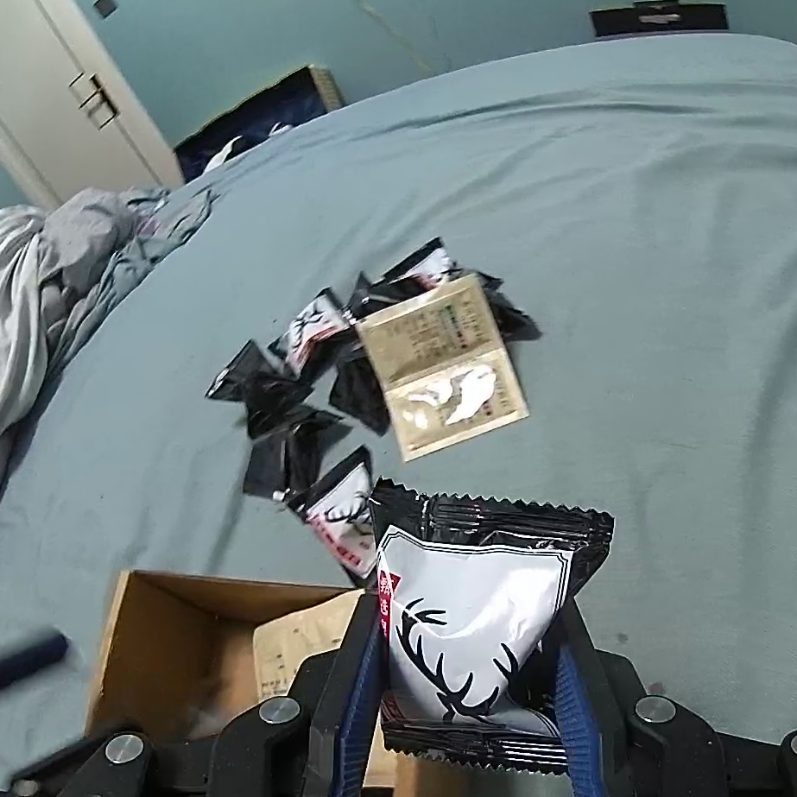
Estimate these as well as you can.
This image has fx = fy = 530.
Q: teleop here, will the beige sachet fit between the pads at 3 cm open?
A: No.
Q: the depth at the beige sachet? Use a full sentence.
A: Seen from the camera, the beige sachet lies at a depth of 31.4 cm.
Q: Need to know the nearer one: the white-and-black deer-print snack packet or the box. Use a full sentence.
A: Between the white-and-black deer-print snack packet and the box, the one that comes first in depth is the white-and-black deer-print snack packet.
Q: Estimate the true distance between the white-and-black deer-print snack packet at (476, 616) and the box at (165, 634). Use a full sentence.
A: Measured point to point, the white-and-black deer-print snack packet and the box are 23.0 cm apart.
